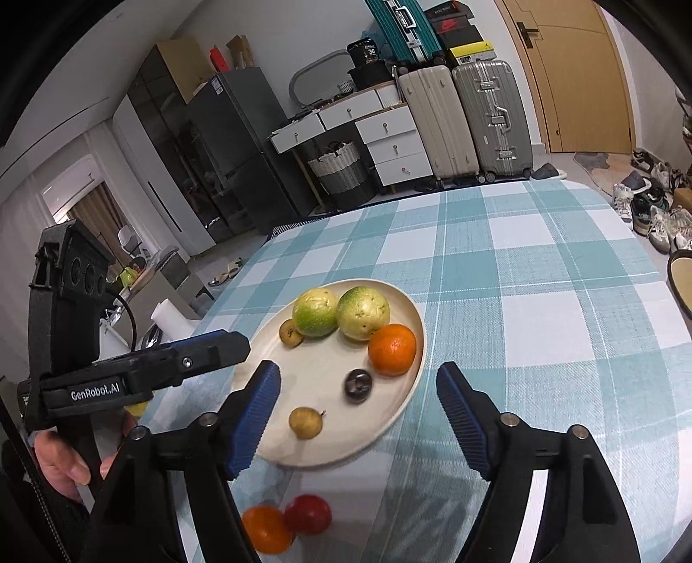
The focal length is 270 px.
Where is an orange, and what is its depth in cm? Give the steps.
Position in the image: (392, 344)
Opposite edges: (392, 324), (392, 376)
Span in the image = 376 - 324 = 52 px
Physical span ≈ 4.0 cm
Depth = focal length * physical span / span in the image = 270 * 4.0 / 52 = 20.8 cm
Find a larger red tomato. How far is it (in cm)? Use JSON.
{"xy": [308, 512], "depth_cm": 12.6}
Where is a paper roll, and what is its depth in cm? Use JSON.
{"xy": [171, 321], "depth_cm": 56.0}
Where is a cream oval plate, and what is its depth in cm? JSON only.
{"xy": [315, 368], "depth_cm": 24.9}
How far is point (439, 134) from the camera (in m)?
1.241
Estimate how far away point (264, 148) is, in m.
1.622
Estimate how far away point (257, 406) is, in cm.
9.0
